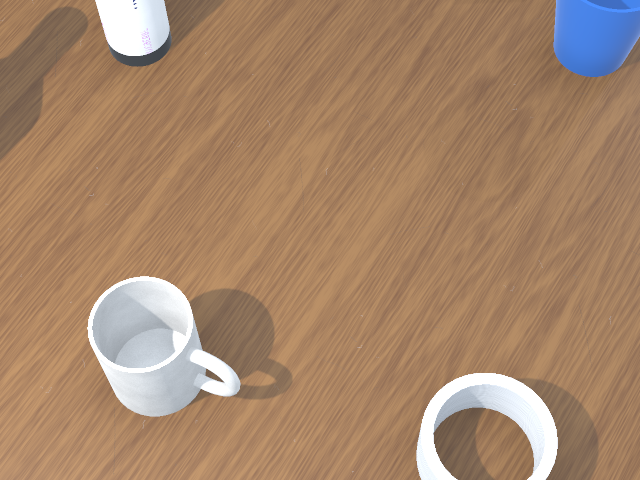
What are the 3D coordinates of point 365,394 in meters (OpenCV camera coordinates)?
(0.034, 0.114, 0.827)

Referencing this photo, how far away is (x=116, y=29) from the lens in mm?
930

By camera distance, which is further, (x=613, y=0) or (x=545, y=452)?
(x=613, y=0)

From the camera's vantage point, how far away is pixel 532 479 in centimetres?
74.7

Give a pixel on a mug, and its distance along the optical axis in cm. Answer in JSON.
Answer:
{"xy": [148, 338], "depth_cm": 84.6}

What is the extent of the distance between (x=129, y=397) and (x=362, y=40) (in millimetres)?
385

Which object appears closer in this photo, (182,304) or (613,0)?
(182,304)

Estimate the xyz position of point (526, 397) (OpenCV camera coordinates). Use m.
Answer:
(0.143, 0.109, 0.774)

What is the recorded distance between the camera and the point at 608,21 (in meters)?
0.878

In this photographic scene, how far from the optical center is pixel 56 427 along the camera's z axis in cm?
81.8

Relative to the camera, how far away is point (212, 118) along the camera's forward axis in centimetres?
94.5

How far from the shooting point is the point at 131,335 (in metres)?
0.843

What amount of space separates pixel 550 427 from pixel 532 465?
5.0 centimetres

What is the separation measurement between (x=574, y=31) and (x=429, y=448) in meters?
0.372

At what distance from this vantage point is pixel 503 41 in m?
0.980

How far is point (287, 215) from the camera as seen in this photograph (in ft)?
2.952

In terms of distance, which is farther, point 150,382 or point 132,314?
point 132,314

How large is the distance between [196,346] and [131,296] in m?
0.060
